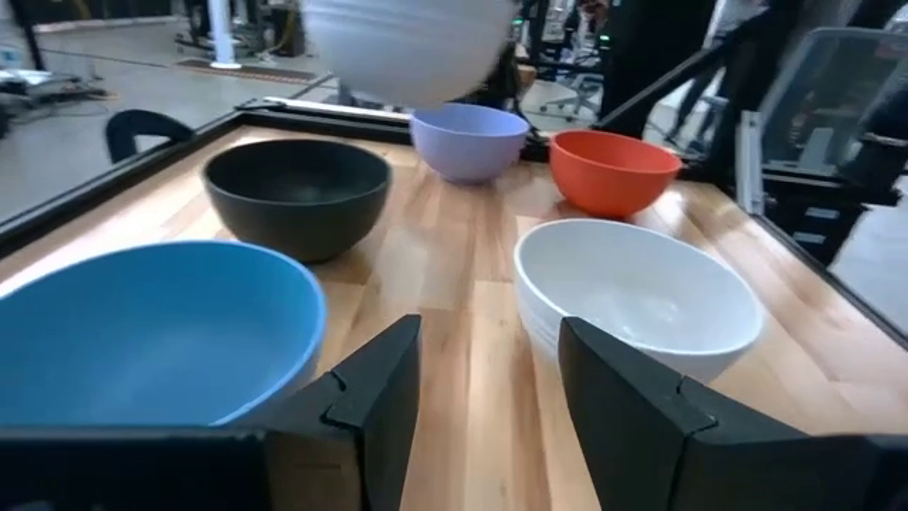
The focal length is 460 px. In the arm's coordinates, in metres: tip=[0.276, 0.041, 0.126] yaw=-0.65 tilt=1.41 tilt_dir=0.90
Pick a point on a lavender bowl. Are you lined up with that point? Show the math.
Lavender bowl: at (464, 151)
Where the gripper would land if it went straight down: below the image
Offset right in the image ≈ 0.004 m
Offset up in the image ≈ 0.429 m
Image right, in the arm's axes = (cos(yaw), sin(yaw)) = (cos(-0.65), sin(-0.65)) = (0.796, -0.605)
Image up, in the arm's axes = (-sin(yaw), cos(yaw)) = (0.605, 0.796)
Move = offset right × image right + offset up × image up = 0.004 × (0.796, -0.605) + 0.429 × (0.605, 0.796) = (0.263, 0.339) m
Goal = tip + move = (0.276, 0.041) + (0.263, 0.339) = (0.539, 0.380) m
Length of the move = √(0.263² + 0.339²) = 0.429 m
Lined up (within 0.02 m)? 0.429 ≥ 0.02, so no
